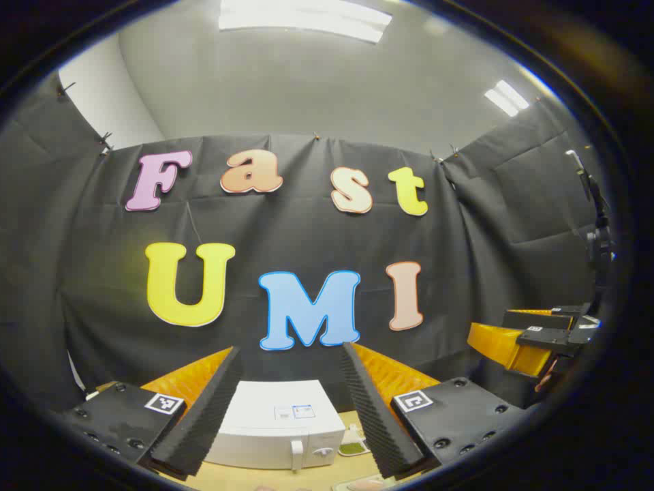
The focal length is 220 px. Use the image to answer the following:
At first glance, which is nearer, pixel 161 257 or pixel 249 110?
pixel 161 257

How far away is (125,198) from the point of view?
628 mm

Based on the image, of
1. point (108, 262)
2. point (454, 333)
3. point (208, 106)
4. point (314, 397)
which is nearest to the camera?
point (314, 397)

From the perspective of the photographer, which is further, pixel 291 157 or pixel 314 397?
pixel 291 157

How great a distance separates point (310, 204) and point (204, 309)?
601 millimetres

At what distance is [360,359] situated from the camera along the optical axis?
13.1cm

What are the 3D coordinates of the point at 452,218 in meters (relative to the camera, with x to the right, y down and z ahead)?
(0.691, -0.165, 1.038)

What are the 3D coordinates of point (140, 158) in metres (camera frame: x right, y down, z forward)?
(-0.894, -0.514, 0.700)

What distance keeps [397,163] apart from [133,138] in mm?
2446

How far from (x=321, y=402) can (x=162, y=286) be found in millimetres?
667

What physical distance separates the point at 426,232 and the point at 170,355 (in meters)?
1.241

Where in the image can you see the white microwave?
(276, 426)

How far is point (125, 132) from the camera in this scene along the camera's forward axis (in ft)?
3.642

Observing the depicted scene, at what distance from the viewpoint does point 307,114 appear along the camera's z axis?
1967 mm

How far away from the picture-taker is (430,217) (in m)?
1.041

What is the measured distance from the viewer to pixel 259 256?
29.39 inches

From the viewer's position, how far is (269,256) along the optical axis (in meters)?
0.757

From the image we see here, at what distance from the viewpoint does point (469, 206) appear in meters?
1.029
